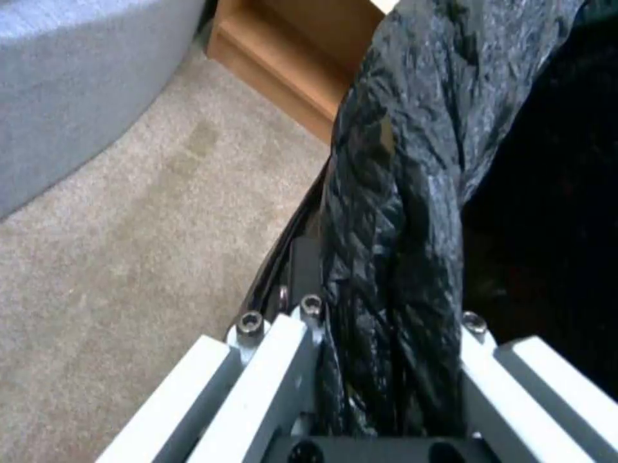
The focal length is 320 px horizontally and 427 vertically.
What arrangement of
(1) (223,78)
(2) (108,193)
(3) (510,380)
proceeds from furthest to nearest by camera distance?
(1) (223,78), (2) (108,193), (3) (510,380)

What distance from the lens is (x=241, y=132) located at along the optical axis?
67.6 cm

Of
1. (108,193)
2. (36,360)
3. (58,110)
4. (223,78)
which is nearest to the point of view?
(36,360)

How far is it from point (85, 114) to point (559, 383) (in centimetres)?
49.8

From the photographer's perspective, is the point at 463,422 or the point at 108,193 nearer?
the point at 463,422

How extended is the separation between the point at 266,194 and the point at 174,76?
280 millimetres

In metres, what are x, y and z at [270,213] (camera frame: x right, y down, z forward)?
(-0.075, -0.025, 0.593)

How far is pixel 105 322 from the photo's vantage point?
0.360 metres

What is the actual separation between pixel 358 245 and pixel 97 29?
1.363 ft

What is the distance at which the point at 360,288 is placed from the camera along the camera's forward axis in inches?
3.22

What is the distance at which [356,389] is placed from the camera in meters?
0.080

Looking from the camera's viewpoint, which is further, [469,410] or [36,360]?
[36,360]

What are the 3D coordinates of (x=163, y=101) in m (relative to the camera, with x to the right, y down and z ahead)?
(-0.281, -0.186, 0.598)

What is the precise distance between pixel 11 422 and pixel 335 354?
354 mm

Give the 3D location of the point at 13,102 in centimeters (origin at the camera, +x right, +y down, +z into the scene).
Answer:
(-28.9, -9.4, 30.3)

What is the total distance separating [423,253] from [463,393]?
0.025 metres

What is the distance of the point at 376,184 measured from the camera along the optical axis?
86mm

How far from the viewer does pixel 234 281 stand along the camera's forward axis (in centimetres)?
47.8

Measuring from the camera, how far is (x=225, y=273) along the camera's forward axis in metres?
0.476

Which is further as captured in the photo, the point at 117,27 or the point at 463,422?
the point at 117,27

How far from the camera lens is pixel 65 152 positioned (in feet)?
1.305

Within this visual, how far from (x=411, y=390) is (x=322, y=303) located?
30 millimetres

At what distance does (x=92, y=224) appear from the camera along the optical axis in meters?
0.410
